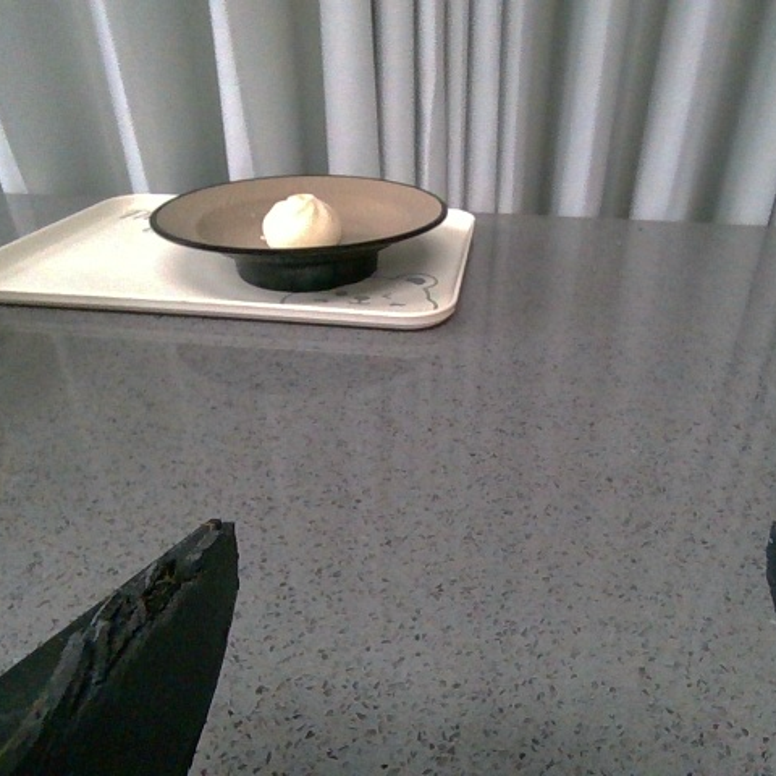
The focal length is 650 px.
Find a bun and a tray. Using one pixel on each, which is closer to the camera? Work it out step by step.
Bun: pixel (301, 220), depth: about 46.6 cm
Tray: pixel (96, 257), depth: about 55.1 cm
Compare the depths: 46.6 < 55.1
Closer to the camera: bun
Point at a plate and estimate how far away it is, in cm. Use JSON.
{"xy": [388, 210], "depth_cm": 55.7}
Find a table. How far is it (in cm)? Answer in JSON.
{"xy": [597, 437], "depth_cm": 32.7}
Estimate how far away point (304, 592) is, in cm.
23.5
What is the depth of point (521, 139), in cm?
66.6
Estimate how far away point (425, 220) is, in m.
0.514
